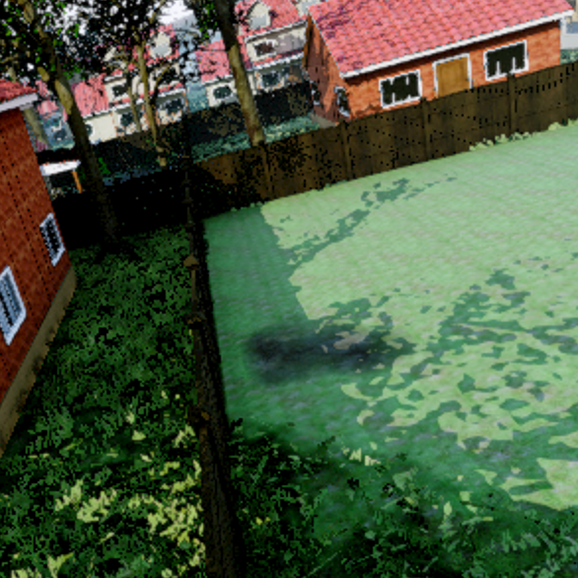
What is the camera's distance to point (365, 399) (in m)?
12.2

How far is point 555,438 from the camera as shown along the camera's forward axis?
10454 mm

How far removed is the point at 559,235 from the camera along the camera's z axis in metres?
17.9

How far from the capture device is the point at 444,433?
1095 cm

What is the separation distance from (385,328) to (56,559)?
28.2ft

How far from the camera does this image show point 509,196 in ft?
71.2

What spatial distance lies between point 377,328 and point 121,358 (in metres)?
6.11

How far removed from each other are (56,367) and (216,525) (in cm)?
1074

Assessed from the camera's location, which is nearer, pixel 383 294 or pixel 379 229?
pixel 383 294

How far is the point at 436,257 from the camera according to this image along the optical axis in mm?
18106

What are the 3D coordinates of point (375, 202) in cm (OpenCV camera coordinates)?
(290, -306, 2415)

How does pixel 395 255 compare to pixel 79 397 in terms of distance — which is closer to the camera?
pixel 79 397

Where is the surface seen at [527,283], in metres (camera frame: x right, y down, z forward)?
(5.14, -0.07, 15.67)

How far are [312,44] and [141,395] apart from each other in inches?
1206

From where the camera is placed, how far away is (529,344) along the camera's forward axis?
13164 mm

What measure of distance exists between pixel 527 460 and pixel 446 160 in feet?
63.0

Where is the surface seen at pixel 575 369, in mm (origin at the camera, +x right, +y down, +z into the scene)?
(4752, 1442, 12122)

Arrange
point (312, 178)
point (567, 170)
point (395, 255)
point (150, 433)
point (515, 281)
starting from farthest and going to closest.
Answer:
point (312, 178) → point (567, 170) → point (395, 255) → point (515, 281) → point (150, 433)

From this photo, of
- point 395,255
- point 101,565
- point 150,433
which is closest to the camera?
point 101,565

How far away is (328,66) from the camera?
36.2 m

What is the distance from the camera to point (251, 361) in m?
14.3

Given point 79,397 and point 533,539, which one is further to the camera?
point 79,397

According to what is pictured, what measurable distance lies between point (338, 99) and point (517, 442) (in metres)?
28.1
